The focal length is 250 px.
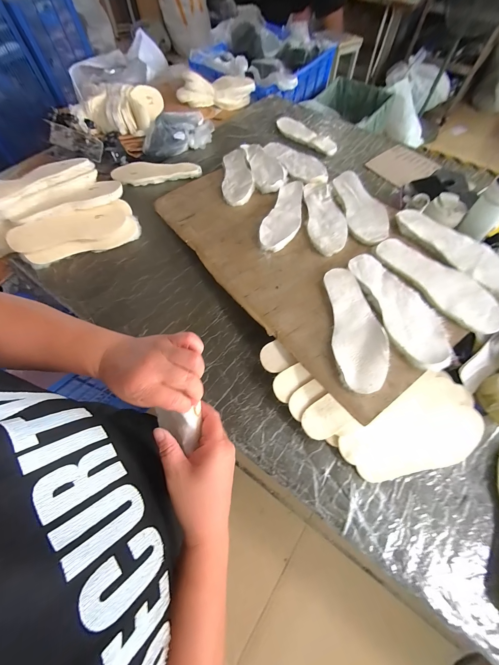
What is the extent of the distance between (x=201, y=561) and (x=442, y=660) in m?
1.41

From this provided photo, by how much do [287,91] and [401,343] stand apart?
1251 mm

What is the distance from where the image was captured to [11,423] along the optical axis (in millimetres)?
206

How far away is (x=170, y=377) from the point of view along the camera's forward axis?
0.26m

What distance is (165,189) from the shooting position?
2.738 ft

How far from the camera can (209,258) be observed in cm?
65.0

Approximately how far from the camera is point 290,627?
120.6cm

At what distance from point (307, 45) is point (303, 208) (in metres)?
1.24

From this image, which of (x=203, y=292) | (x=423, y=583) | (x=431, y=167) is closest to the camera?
(x=423, y=583)

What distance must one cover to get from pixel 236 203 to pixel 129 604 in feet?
2.61

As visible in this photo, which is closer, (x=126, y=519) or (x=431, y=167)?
(x=126, y=519)

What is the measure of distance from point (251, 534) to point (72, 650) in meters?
1.11

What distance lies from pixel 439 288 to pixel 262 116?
100.5cm

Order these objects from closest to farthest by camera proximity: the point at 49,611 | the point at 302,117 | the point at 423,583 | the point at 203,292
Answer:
the point at 49,611, the point at 423,583, the point at 203,292, the point at 302,117

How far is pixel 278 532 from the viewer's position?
1045 mm

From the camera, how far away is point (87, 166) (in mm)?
674

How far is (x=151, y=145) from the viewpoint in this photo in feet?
2.83

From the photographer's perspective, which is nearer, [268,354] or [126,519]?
[126,519]

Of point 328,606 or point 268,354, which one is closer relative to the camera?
point 268,354

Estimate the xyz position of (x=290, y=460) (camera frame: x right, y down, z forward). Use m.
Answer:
(0.076, 0.240, 0.475)

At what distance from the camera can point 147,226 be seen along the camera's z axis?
76.3 cm

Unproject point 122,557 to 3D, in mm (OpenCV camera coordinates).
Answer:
(-100, 176, 199)

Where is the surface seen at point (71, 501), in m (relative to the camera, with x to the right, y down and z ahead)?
(-0.142, 0.135, 0.203)
